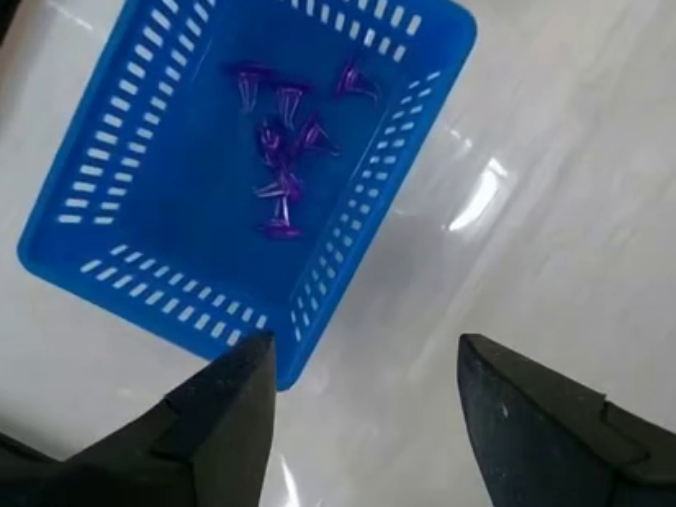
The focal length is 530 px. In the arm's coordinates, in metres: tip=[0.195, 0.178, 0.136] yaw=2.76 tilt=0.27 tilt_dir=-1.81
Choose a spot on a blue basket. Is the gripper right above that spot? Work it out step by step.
Blue basket: at (103, 234)
Where the gripper would land: (356, 281)
Offset right in the image ≈ -0.109 m
Offset up in the image ≈ 0.023 m
Image right, in the arm's axes = (cos(yaw), sin(yaw)) = (cos(2.76), sin(2.76)) = (-0.928, 0.372)
Image up, in the arm's axes = (-sin(yaw), cos(yaw)) = (-0.372, -0.928)
Move = offset right · image right + offset up · image up = -0.109 · (-0.928, 0.372) + 0.023 · (-0.372, -0.928) = (0.093, -0.062) m
Goal = tip + move = (0.195, 0.178) + (0.093, -0.062) = (0.288, 0.116) m
Distance to move = √(0.093² + (-0.062)²) = 0.112 m
Lined up (within 0.02 m)? 0.112 ≥ 0.02, so no
